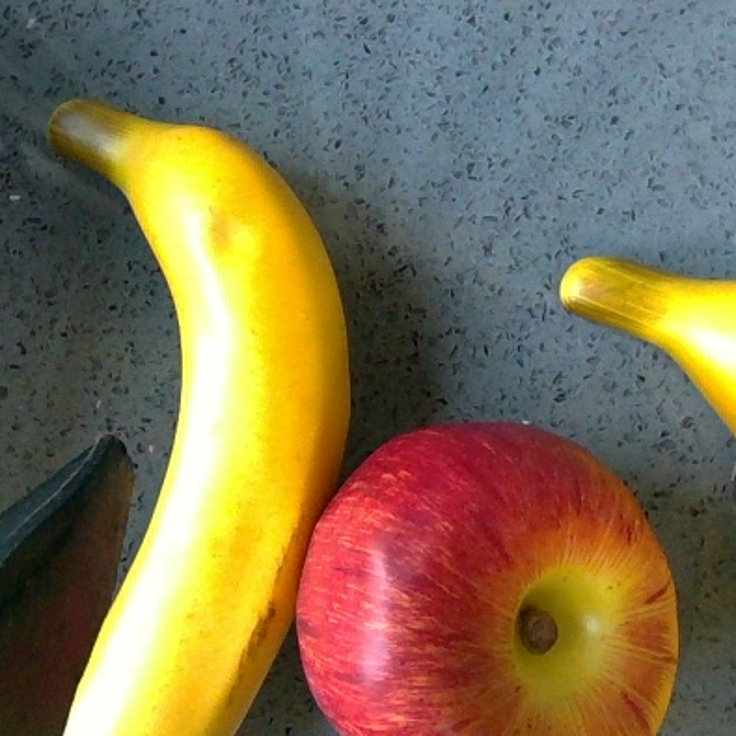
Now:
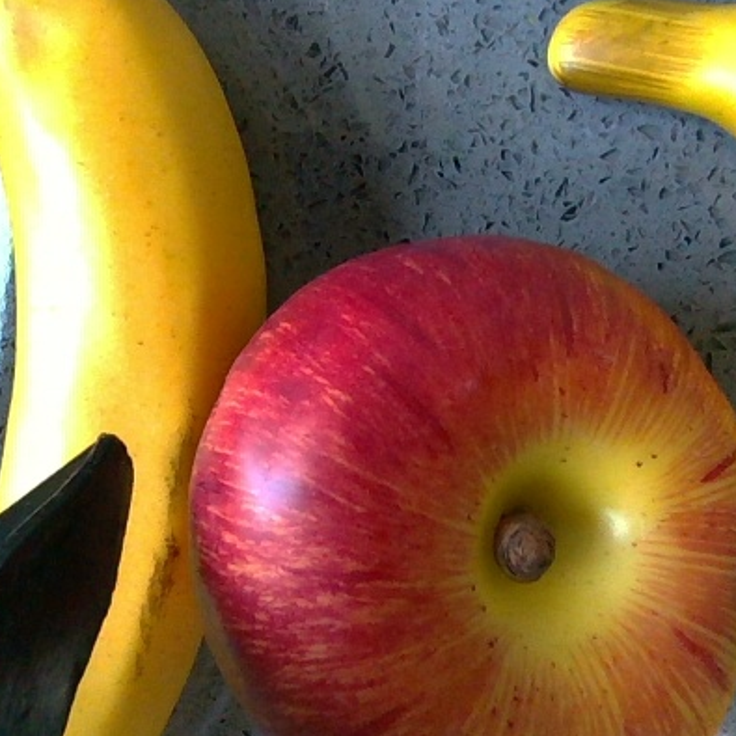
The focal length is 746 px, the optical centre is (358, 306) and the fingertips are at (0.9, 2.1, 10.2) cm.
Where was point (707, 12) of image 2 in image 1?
[670, 282]
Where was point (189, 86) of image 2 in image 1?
[322, 282]
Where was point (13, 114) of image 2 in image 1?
[200, 284]
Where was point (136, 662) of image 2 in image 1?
[230, 693]
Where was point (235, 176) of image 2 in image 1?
[344, 346]
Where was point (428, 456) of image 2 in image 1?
[496, 568]
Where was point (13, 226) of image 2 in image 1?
[180, 358]
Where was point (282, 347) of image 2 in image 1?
[405, 488]
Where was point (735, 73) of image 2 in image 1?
[684, 328]
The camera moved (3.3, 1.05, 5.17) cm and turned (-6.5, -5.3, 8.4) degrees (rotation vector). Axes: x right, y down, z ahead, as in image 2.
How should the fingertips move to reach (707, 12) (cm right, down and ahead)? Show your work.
Same point in image 1: (670, 282)
Lens distortion: small
Corrected for the turn = (670, 282) rotated by (6.5, 5.3, -8.4) degrees = (746, 140)
Disparity in y = 140 - 12 = 128 px
Pixels from centre = 140 - 306 = -166 px
Depth = (focal length · move down - pixels from centre · move ahead) / disparity = (746 · 1.05 - (-166) · 5.17) / 128 = (783.3 - (-858.22)) / 128 = 1641.52 / 128 = 12.8 cm
Right of the camera = (x - centre x) · depth / focal length = (707 - 358) · 12.8 / 746 = 6.0 cm
Down from the camera = (y - centre y) · depth / focal length = (12 - 306) · 12.8 / 746 = -5.0 cm
Offset = (right, down, depth) - fingertips = (6.0, -5.0, 12.8) - (0.9, 2.1, 10.2) = (5.1, -7.1, 2.6) cm
Between the fingers? no
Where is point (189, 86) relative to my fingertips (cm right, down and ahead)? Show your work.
Same point in image 1: (322, 282)
Lens distortion: small
Corrected for the turn = (322, 282) rotated by (6.5, 5.3, -8.4) degrees = (381, 197)
Disparity in x = 381 - 189 = 192 px
Pixels from centre = 381 - 358 = 23 px
Depth = (focal length · move right - pixels from centre · move ahead) / disparity = (746 · 3.3 - 23 · 5.17) / 192 = (2461.8 - 118.91) / 192 = 2342.89 / 192 = 12.2 cm
Right of the camera = (x - centre x) · depth / focal length = (189 - 358) · 12.2 / 746 = -2.8 cm
Down from the camera = (y - centre y) · depth / focal length = (86 - 306) · 12.2 / 746 = -3.6 cm
Offset = (right, down, depth) - fingertips = (-2.8, -3.6, 12.2) - (0.9, 2.1, 10.2) = (-3.7, -5.7, 2.0) cm
Between the fingers? no
